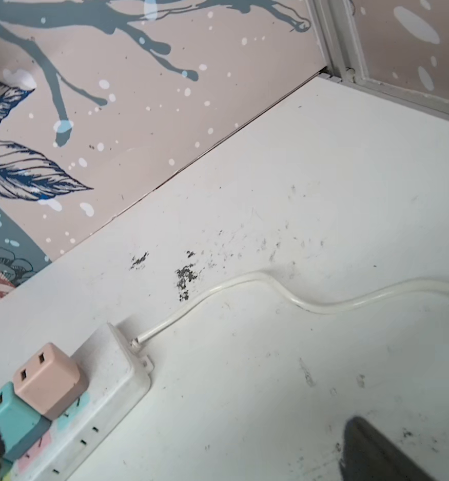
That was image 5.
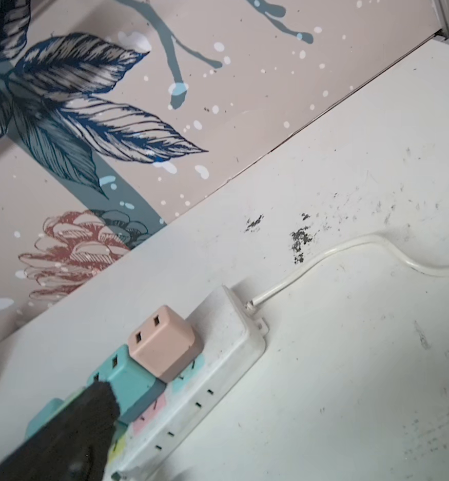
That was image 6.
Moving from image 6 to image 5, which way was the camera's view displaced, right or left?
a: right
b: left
a

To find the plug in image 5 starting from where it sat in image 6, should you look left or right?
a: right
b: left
b

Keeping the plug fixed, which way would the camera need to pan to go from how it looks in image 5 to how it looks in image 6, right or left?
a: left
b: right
a

